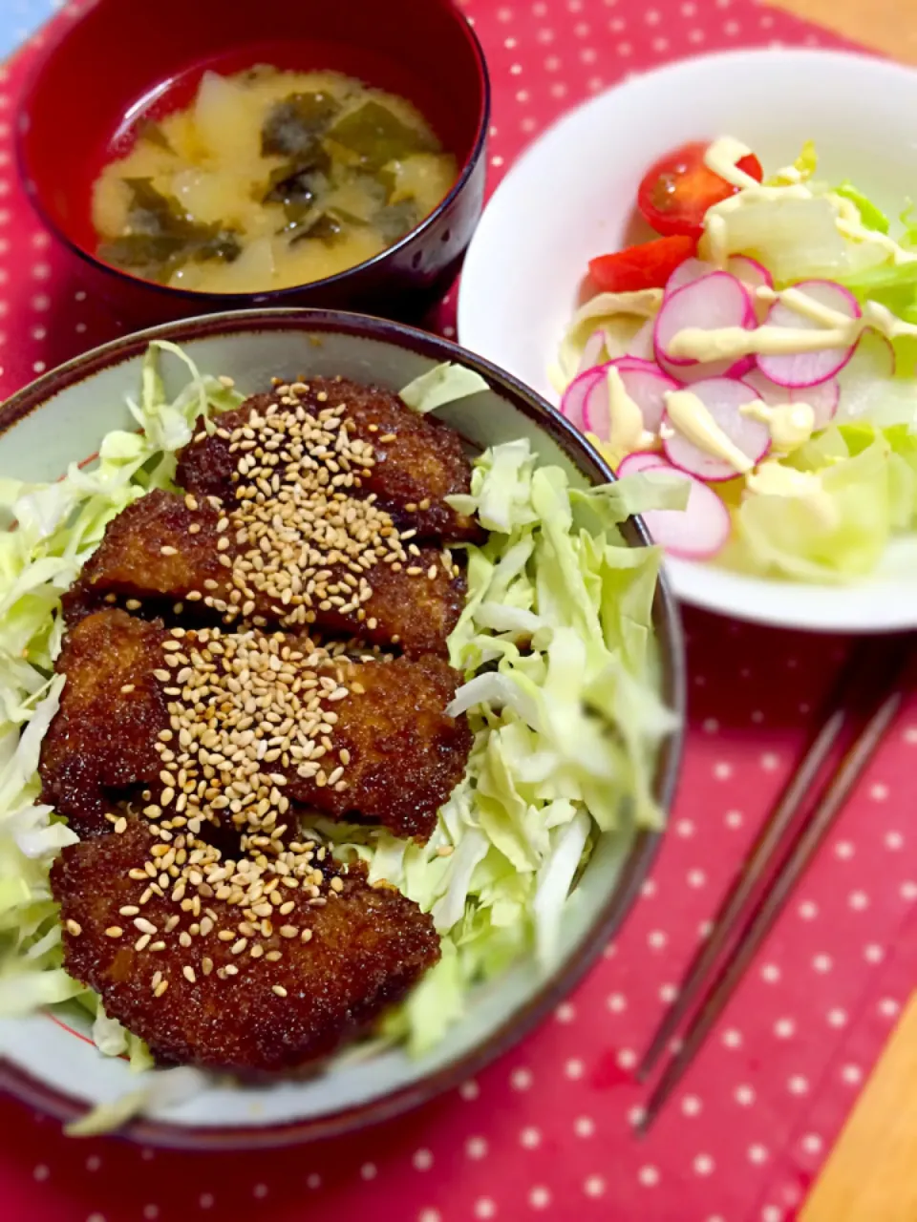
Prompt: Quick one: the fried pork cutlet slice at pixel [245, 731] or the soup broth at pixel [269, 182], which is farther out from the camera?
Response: the soup broth

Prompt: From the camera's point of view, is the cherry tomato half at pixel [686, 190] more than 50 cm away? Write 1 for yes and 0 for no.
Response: 0

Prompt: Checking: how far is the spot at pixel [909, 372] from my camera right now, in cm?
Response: 36.6 cm

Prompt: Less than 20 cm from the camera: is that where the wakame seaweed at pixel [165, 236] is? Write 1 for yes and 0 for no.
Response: 0

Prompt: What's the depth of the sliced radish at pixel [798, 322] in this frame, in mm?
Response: 360 mm

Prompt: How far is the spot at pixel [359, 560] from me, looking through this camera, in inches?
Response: 12.5 in

